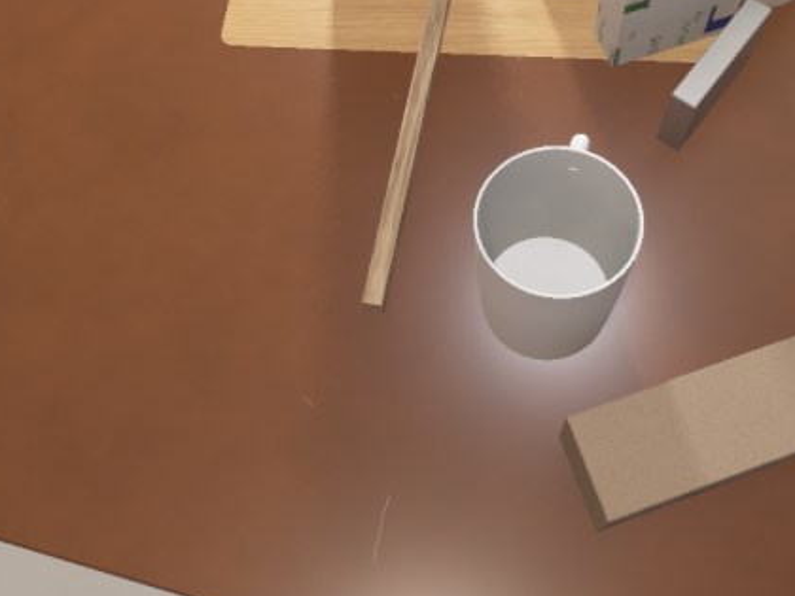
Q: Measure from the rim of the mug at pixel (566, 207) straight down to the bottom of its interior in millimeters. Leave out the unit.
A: 102
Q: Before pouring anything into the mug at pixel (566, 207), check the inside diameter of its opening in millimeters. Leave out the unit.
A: 80
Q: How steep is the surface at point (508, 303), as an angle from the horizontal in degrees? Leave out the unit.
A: 89
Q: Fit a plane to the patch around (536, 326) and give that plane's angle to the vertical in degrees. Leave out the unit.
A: 1
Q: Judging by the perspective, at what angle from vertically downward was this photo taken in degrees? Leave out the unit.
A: 22
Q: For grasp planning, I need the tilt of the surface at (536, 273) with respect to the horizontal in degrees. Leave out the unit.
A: 0
